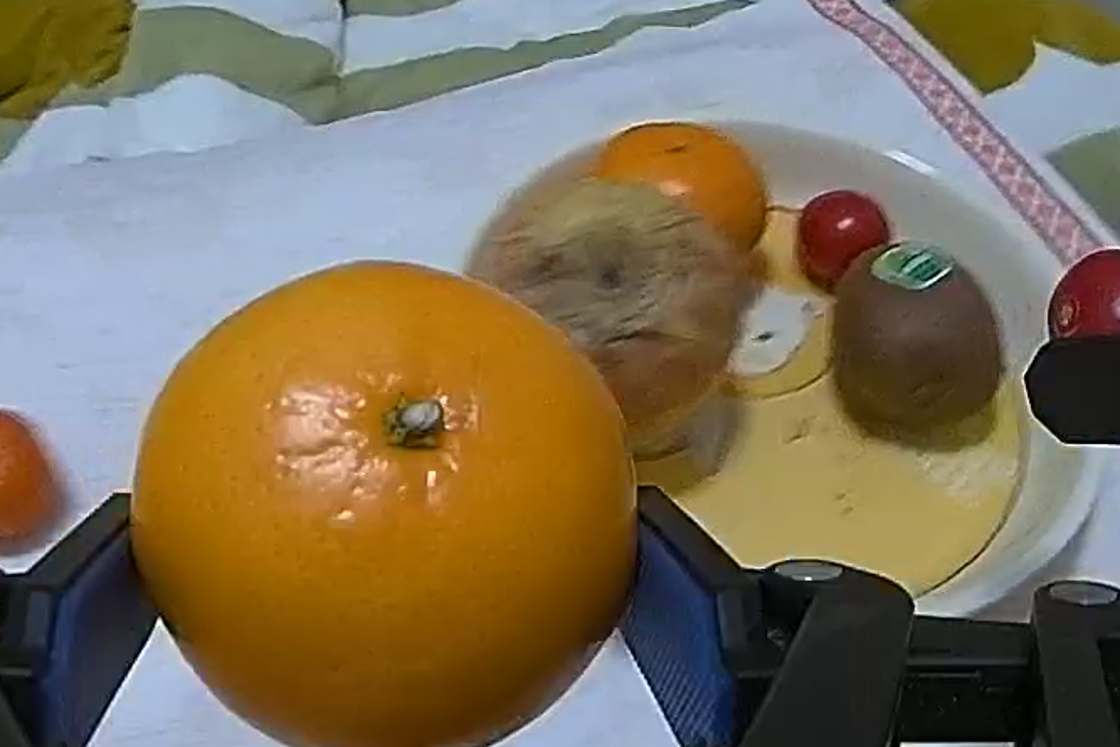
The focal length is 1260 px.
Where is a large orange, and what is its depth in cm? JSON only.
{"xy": [385, 483], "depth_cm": 11.9}
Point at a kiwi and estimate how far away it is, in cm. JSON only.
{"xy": [919, 362], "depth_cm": 33.2}
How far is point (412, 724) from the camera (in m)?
0.121
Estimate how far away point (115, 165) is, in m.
0.475
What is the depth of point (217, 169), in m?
0.464
